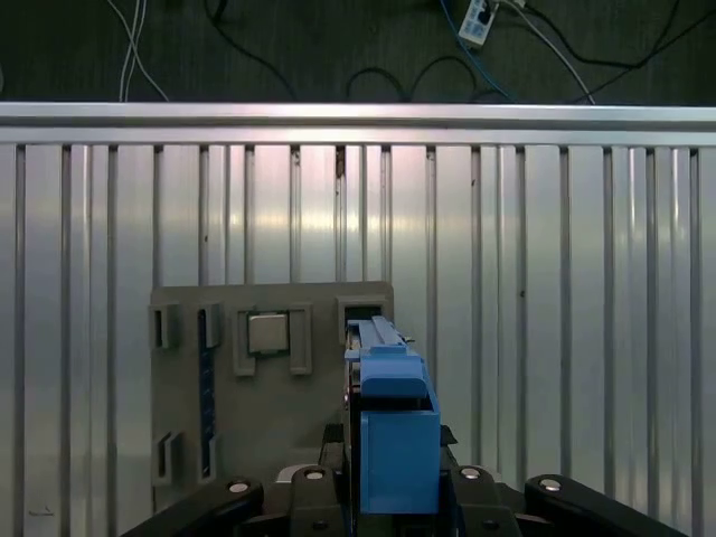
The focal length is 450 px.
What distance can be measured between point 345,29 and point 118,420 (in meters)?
1.179

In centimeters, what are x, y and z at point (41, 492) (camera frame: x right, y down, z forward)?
(-27.2, 19.0, 38.1)

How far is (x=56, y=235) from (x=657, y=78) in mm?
1524

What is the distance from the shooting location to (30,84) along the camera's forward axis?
4.010 feet

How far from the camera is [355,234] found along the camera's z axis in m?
0.390

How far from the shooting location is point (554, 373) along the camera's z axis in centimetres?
39.2

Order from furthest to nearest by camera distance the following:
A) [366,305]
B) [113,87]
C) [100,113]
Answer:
[113,87] > [100,113] > [366,305]

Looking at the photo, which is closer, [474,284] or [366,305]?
[366,305]

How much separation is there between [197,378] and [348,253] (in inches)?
6.35

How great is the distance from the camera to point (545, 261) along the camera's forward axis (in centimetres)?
39.4

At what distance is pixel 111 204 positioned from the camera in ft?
1.278

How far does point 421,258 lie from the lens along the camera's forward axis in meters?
0.391

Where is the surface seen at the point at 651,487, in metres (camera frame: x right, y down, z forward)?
(0.267, 0.192, 0.395)

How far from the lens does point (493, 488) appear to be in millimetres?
106

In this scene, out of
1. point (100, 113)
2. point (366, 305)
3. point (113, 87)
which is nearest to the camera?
point (366, 305)

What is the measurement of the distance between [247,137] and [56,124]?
171 mm

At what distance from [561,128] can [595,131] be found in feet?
0.098

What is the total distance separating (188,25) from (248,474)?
4.148 ft

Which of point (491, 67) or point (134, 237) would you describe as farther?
point (491, 67)

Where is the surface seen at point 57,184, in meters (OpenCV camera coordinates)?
(-0.261, -0.079, 0.385)

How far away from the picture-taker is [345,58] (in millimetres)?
1225

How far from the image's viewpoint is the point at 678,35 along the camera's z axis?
126.6cm

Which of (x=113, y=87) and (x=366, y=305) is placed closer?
(x=366, y=305)
